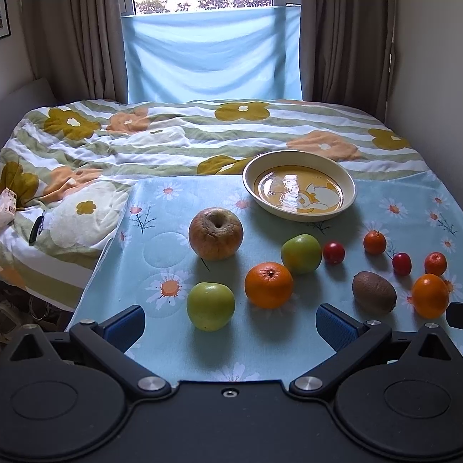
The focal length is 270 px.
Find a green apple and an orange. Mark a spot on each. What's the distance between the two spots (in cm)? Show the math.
Green apple: pixel (209, 301), depth ~ 28.1 cm
Orange: pixel (269, 283), depth ~ 29.8 cm
Gap across the image ~ 6.8 cm
Depth gap = 29.8 - 28.1 = 1.7 cm
Distance = sqrt(gap across the image**2 + depth gap**2) = sqrt(6.8**2 + 1.7**2) = 7.0 cm
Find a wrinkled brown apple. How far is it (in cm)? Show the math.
Position in the image: (215, 230)
Opposite edges: (188, 233), (243, 233)
Apparent size = 243 - 188 = 55 px
Real size ~ 7.1 cm
Distance = focal length * real size / apparent size = 270 * 7.1 / 55 = 34.9 cm
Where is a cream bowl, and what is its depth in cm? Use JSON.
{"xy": [269, 161], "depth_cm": 50.5}
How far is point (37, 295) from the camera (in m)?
0.71
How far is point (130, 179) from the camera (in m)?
0.88
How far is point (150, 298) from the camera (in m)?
0.34
